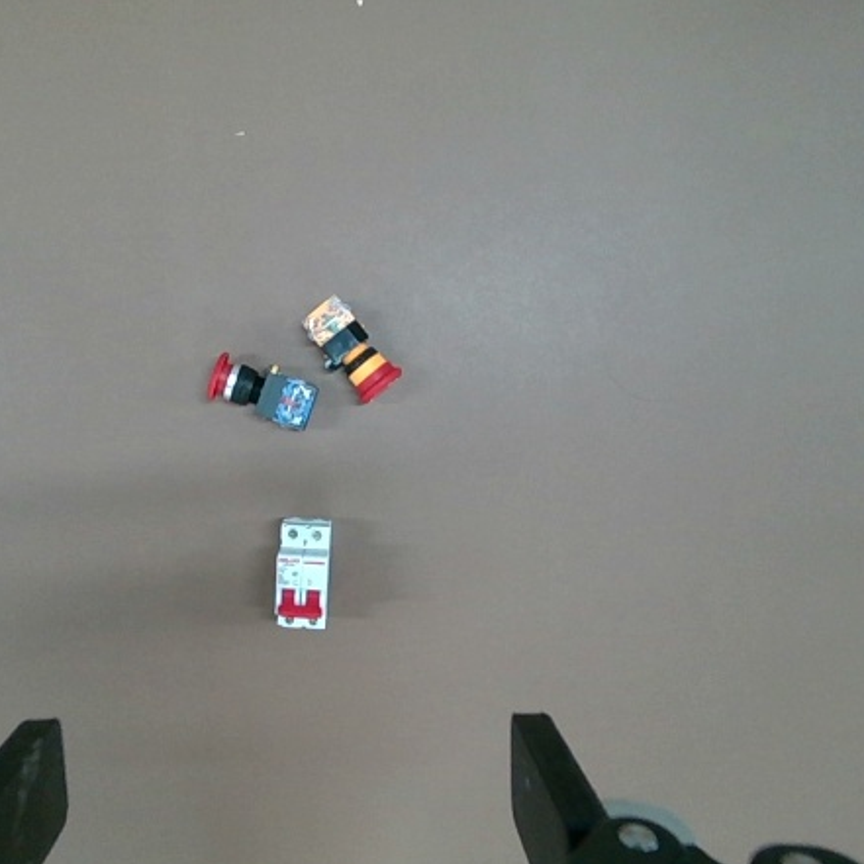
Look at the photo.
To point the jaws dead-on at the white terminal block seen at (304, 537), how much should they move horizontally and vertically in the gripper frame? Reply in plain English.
It's 0.9 cm to the left and 4.5 cm down in the gripper's frame.

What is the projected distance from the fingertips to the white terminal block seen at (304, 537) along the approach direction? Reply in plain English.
38.2 cm or so.

